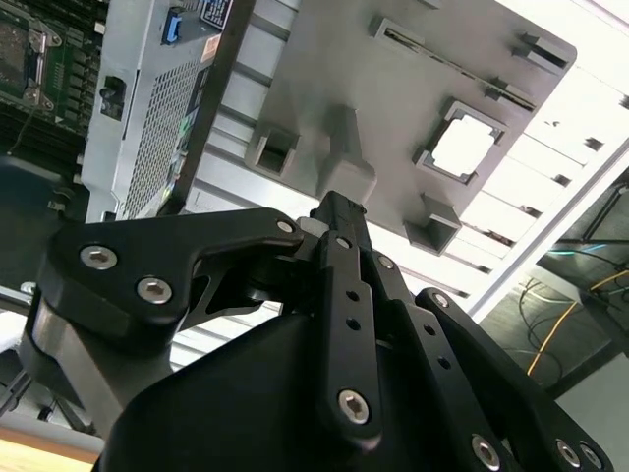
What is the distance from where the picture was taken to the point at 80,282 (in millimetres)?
65

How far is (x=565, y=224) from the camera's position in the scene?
0.394 metres

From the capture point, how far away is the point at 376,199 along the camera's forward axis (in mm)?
382

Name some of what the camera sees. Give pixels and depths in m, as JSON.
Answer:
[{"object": "cpu", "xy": [463, 148], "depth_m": 0.337}, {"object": "tray", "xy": [413, 79], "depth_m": 0.323}]

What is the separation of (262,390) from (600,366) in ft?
6.747

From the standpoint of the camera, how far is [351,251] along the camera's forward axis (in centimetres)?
11.9

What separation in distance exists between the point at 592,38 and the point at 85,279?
39.4cm

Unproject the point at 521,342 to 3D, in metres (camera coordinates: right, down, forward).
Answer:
(0.885, 0.462, 1.639)

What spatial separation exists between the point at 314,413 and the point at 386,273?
6.5 centimetres

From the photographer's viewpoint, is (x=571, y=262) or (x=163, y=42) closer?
(x=163, y=42)

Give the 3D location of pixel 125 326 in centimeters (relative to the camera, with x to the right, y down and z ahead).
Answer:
(-3.2, 1.6, 6.6)

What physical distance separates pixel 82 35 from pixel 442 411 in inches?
14.26

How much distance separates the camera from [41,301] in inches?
2.84

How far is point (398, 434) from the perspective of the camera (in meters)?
0.070

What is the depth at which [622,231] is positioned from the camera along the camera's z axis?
1327 mm

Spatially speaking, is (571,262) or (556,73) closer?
(556,73)

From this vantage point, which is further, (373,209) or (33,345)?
(373,209)

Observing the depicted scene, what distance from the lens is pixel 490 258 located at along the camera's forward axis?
0.421 meters
